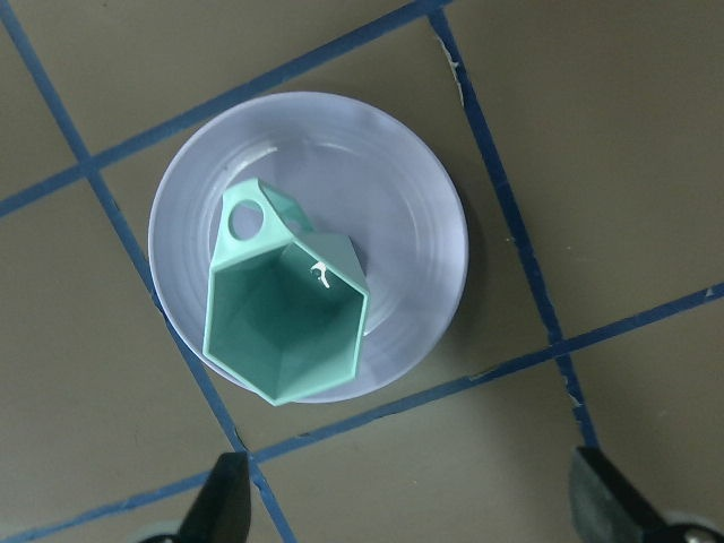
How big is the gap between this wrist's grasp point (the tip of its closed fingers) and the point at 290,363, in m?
0.145

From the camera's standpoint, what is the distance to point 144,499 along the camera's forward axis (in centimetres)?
41.3

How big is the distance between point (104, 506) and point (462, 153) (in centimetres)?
38.4

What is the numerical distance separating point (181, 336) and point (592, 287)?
0.900 feet

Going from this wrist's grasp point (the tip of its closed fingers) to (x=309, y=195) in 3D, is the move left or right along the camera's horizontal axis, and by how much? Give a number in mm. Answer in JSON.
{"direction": "left", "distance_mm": 49}

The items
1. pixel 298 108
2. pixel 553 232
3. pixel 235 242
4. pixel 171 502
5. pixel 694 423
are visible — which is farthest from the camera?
pixel 171 502

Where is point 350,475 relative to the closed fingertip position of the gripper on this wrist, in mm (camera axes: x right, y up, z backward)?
(-24, -95, -236)

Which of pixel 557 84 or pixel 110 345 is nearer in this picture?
pixel 557 84

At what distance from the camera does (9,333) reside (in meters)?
0.383

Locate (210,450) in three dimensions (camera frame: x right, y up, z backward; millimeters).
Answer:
(-117, -134, -398)

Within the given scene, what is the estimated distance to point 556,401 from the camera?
0.371 m

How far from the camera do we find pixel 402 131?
0.314m

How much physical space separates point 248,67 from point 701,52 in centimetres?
27.3

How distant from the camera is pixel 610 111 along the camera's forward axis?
32.1 centimetres

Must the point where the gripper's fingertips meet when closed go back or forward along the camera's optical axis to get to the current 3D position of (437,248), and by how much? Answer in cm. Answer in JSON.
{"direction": "forward", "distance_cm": 17.5}

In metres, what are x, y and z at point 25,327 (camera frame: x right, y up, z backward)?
(-0.247, -0.039, -0.381)

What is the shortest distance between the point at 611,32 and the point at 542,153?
7.8 cm

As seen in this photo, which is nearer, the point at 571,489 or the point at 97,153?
the point at 571,489

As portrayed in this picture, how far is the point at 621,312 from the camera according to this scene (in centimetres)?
35.3

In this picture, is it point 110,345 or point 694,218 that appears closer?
point 694,218

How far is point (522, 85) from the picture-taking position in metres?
0.320

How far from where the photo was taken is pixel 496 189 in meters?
0.337

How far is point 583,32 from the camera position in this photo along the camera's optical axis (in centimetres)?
31.1

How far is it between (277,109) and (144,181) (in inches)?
4.23

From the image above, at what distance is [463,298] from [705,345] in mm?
167

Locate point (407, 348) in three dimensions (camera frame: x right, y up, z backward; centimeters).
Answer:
(2.8, -5.0, -34.6)

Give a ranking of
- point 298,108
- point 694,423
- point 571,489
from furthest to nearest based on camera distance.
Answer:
point 694,423, point 298,108, point 571,489
